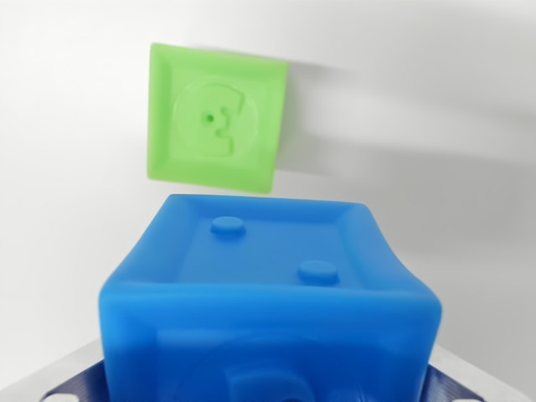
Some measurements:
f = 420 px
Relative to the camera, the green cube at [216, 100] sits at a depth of 6.9 in.
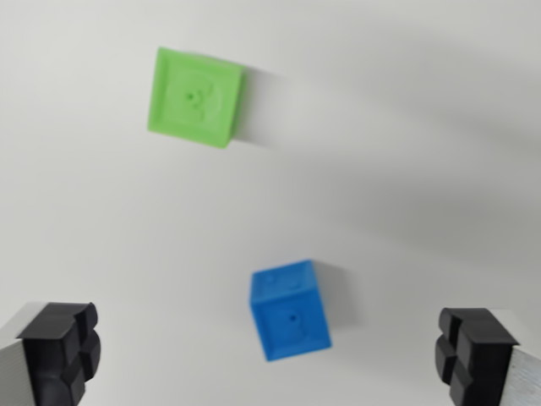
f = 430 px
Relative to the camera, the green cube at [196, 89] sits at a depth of 11.3 in.
